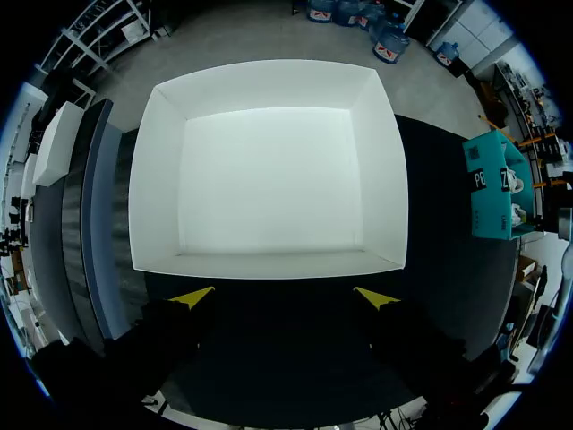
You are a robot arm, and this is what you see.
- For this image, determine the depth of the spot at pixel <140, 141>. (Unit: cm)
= 20.9
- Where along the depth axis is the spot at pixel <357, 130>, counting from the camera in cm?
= 32.8
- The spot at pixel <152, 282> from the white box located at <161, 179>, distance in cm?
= 24.4
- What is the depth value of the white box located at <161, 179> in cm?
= 28.2
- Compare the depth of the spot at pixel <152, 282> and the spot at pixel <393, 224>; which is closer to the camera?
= spot at pixel <393, 224>
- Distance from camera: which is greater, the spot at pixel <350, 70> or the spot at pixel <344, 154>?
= spot at pixel <344, 154>
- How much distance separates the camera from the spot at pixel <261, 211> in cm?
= 34.5
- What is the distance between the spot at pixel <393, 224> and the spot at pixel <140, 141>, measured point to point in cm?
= 39.7
